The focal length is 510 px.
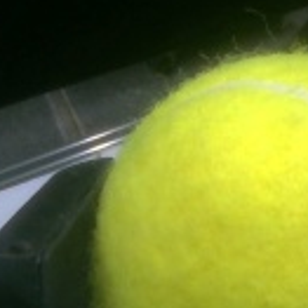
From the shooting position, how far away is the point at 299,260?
0.064 metres

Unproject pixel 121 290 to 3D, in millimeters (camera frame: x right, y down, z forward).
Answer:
(-4, 20, 76)

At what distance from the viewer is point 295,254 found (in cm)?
6.4

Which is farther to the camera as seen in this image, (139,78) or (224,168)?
(139,78)

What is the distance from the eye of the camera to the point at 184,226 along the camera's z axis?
0.227 ft

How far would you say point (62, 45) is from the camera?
1.180 meters

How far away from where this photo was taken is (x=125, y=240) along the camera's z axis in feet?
0.248

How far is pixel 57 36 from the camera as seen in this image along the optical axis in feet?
3.794

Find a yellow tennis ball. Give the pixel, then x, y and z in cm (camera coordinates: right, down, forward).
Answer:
[292,252], at (1.8, 1.3, 6.4)

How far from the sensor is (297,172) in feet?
0.213

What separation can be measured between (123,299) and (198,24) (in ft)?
4.139

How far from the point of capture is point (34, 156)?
1272 mm

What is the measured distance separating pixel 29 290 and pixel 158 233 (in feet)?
0.059

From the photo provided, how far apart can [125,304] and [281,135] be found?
0.109 feet

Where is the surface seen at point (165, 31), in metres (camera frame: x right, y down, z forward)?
(0.033, -0.300, 1.267)

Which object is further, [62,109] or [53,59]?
[62,109]

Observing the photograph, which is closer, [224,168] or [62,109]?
[224,168]
